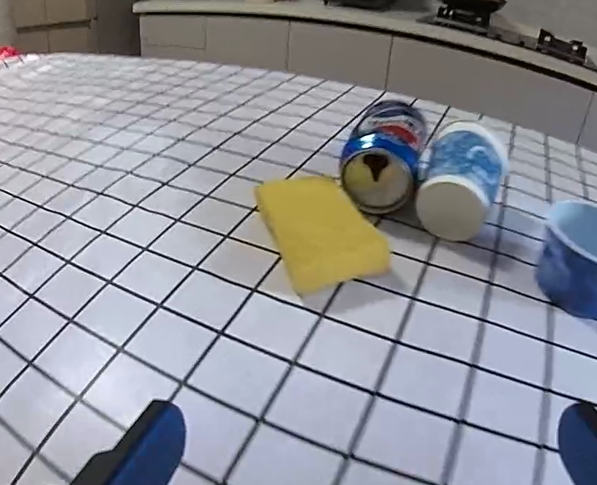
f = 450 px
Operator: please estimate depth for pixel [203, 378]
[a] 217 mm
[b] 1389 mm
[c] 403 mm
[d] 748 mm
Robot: a
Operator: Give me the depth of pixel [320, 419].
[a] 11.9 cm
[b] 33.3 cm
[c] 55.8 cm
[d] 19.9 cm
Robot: d
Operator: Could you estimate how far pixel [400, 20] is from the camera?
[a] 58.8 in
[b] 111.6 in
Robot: a
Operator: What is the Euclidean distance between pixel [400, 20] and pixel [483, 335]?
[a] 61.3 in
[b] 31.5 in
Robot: a
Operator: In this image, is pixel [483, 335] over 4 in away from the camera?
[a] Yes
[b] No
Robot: a
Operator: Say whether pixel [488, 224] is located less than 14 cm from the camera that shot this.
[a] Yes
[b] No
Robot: b
